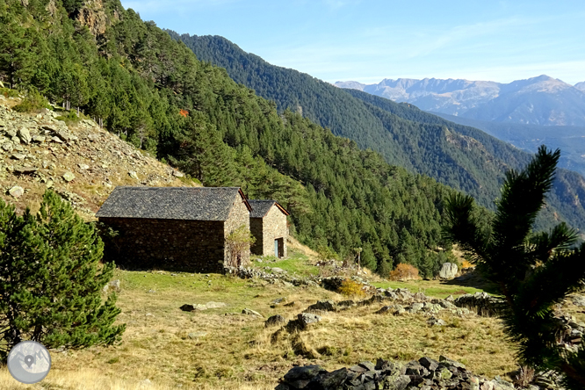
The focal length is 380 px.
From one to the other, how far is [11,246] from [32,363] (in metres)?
3.50

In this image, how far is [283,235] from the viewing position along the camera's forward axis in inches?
1547

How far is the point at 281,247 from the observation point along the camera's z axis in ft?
128

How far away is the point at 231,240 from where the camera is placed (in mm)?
28000

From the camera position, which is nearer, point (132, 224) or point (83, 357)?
point (83, 357)

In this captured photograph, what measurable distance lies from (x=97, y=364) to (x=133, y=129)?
4773cm

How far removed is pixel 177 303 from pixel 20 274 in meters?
12.0

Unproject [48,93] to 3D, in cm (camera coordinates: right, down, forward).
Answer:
(-2991, -1245, 4675)

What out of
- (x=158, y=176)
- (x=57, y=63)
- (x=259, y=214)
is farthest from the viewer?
(x=57, y=63)

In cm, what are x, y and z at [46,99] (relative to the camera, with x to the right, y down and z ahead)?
(-2779, -1079, 4312)

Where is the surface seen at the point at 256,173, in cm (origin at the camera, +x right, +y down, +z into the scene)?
(-599, -362, 6412)

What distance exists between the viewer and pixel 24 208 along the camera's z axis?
86.1 feet

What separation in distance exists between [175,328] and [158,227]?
13.5 m

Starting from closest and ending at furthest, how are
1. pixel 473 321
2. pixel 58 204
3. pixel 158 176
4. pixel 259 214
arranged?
pixel 58 204
pixel 473 321
pixel 259 214
pixel 158 176

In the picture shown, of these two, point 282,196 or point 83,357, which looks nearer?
point 83,357

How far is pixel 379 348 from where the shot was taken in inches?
514

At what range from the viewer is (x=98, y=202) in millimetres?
32812

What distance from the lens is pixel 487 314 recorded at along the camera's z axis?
1752 cm

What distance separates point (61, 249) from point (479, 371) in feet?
39.4

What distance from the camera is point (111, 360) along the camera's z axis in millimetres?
12383

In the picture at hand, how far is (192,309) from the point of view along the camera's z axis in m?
19.4

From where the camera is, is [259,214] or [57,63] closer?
[259,214]

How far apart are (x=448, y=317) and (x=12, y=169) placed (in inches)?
1267
